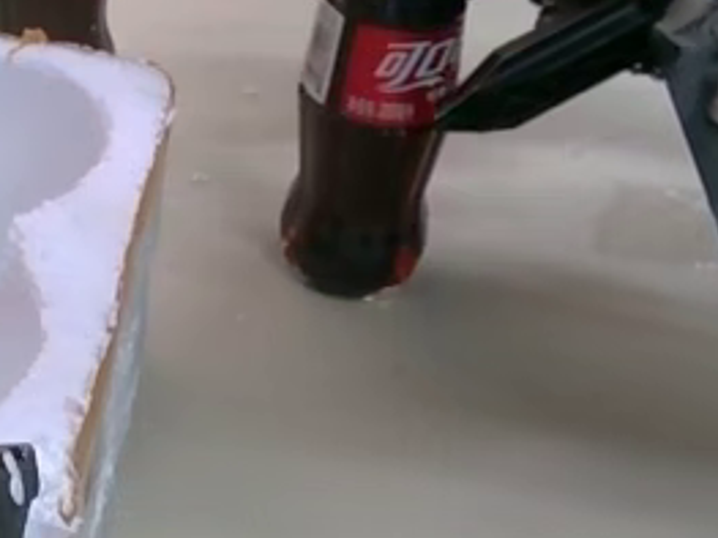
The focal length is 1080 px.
depth at pixel x=716, y=353 = 41.1 centimetres.
pixel x=375, y=241 depth (from camera) = 38.7 centimetres.
depth at pixel x=656, y=309 = 42.6 centimetres.
point-to-point distance pixel x=659, y=430–pixel x=591, y=80 = 12.0 centimetres.
pixel x=659, y=430 vs pixel x=96, y=208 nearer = Pixel x=96, y=208.
camera range to pixel x=591, y=80 = 36.6 centimetres.
real distance pixel x=656, y=309 to pixel x=96, y=208 = 24.6 centimetres.
distance camera to pixel x=500, y=277 = 42.6 centimetres.
